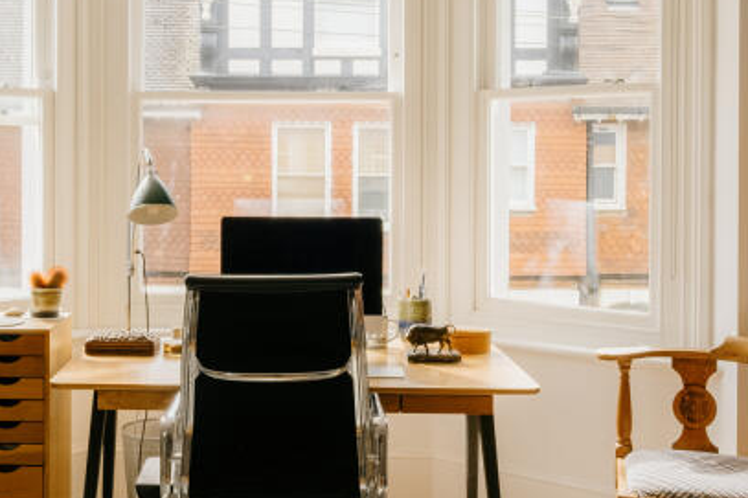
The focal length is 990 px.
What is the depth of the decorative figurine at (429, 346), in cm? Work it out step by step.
Edges: (406, 354), (461, 354)
Actual size ≈ 18.7 cm
Apparent size = 461 − 406 = 55 px
Depth = focal length × actual size / apparent size = 990 × 18.7 / 55 = 336.6 cm
